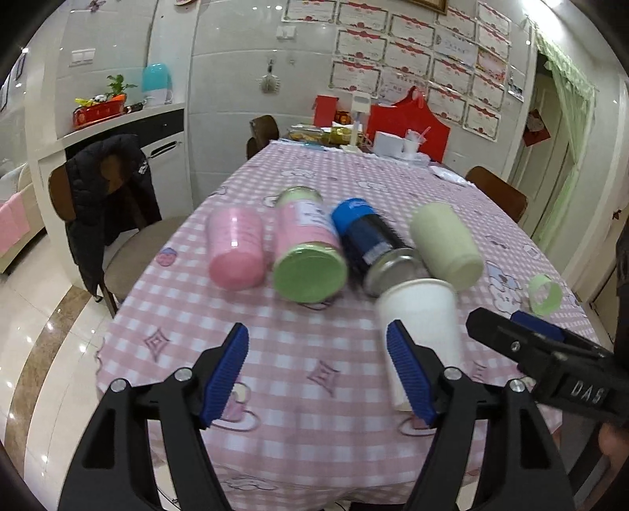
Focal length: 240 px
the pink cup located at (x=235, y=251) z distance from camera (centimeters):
20
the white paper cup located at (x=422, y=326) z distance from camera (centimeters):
16
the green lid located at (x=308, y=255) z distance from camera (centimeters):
20
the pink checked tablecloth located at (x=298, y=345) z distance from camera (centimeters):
20
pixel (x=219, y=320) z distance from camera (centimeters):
20
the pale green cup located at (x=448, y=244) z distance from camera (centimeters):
25
